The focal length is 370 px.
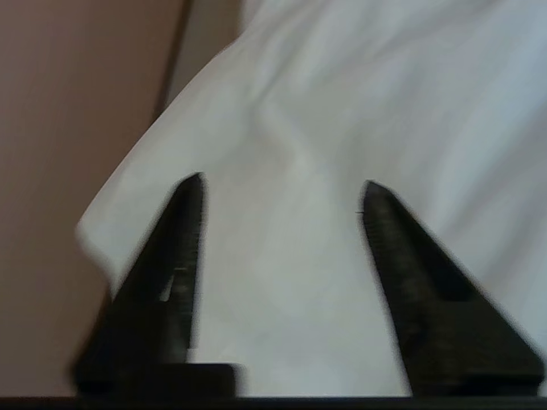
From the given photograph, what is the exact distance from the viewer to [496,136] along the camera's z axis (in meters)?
0.23

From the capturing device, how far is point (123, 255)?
1.444ft

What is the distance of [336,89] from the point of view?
284 mm

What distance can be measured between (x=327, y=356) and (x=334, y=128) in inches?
6.93

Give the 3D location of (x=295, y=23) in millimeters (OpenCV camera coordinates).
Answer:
(17, -143, 291)

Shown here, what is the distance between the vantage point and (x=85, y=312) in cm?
109.9

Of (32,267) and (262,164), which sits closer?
(262,164)

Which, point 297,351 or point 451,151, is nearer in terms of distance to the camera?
point 451,151

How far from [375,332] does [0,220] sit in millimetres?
954

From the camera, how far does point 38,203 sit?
37.39 inches

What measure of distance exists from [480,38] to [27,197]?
1030mm

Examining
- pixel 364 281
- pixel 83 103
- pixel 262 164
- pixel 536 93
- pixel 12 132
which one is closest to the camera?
pixel 536 93

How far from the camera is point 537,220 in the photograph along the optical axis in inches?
8.50

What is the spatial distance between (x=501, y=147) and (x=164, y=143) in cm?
30.7

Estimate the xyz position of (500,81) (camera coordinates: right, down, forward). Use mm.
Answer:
(142, -77, 236)

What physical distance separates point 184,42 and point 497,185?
4.753 ft

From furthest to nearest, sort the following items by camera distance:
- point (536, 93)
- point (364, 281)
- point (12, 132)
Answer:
point (12, 132) > point (364, 281) > point (536, 93)

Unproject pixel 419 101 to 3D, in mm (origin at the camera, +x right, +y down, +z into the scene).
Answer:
(103, -73, 265)

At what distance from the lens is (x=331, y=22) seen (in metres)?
0.28

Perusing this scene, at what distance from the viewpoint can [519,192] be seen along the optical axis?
22.3cm

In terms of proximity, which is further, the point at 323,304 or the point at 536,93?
the point at 323,304

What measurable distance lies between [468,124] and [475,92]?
0.02 m

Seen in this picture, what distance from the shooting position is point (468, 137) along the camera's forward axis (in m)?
0.24
